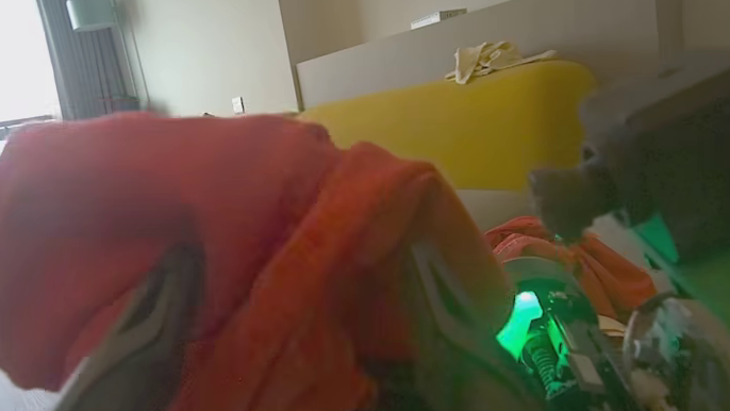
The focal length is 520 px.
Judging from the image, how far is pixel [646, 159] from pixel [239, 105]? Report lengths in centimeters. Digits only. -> 270.2
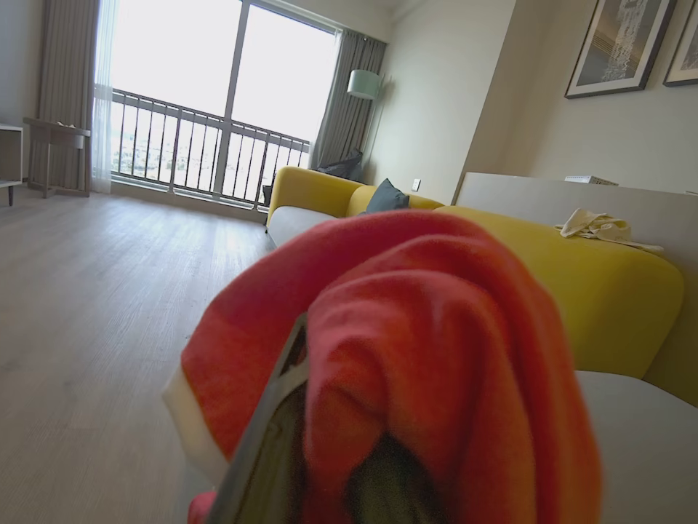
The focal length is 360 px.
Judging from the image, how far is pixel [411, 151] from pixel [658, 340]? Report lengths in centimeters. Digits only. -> 202.7
